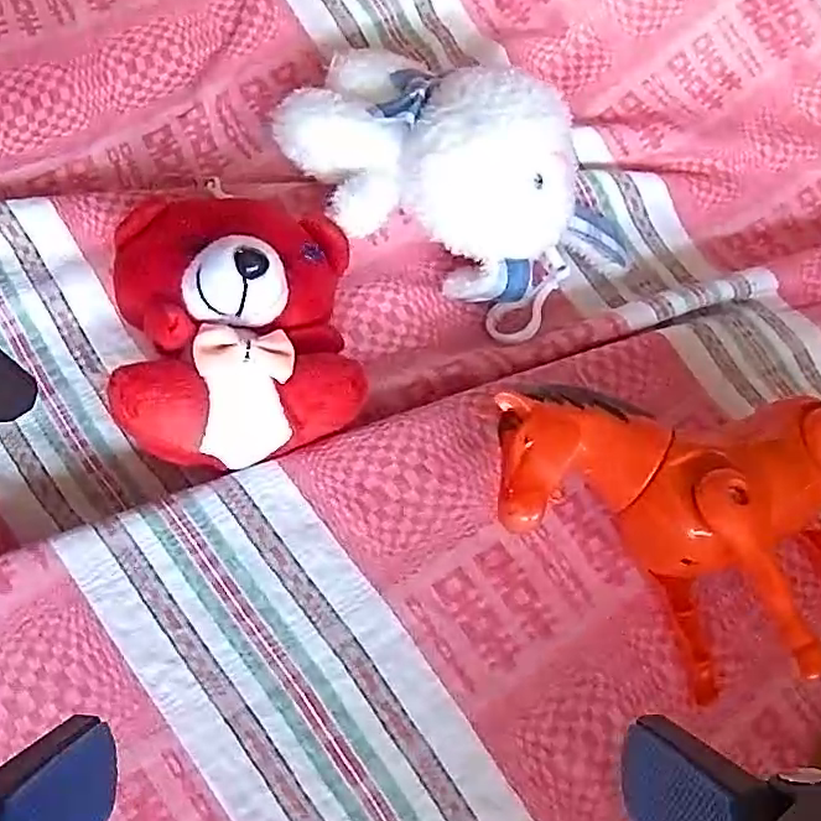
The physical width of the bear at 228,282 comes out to 3.0 inches.
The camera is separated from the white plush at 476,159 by 12.8 inches.
